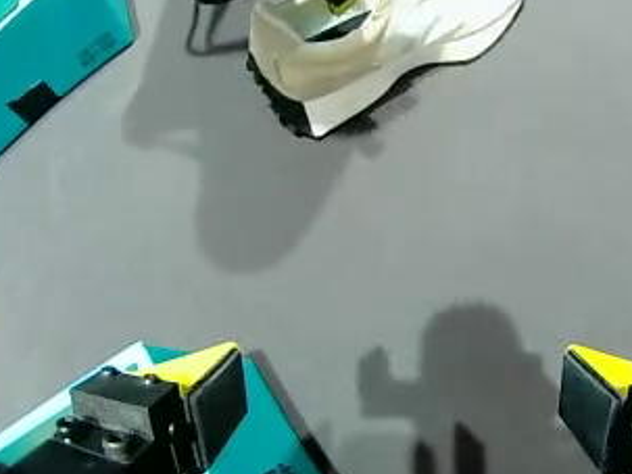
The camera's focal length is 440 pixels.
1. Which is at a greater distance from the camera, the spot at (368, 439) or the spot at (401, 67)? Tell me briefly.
Probably the spot at (401, 67).
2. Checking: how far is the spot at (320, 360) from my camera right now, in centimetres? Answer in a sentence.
The spot at (320, 360) sits about 31.9 centimeters away.
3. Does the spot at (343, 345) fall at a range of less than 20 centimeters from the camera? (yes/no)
no
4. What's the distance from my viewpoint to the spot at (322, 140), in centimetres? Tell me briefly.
Somewhere near 37.1 centimeters.
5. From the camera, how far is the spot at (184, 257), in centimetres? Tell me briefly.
Approximately 37.1 centimeters.
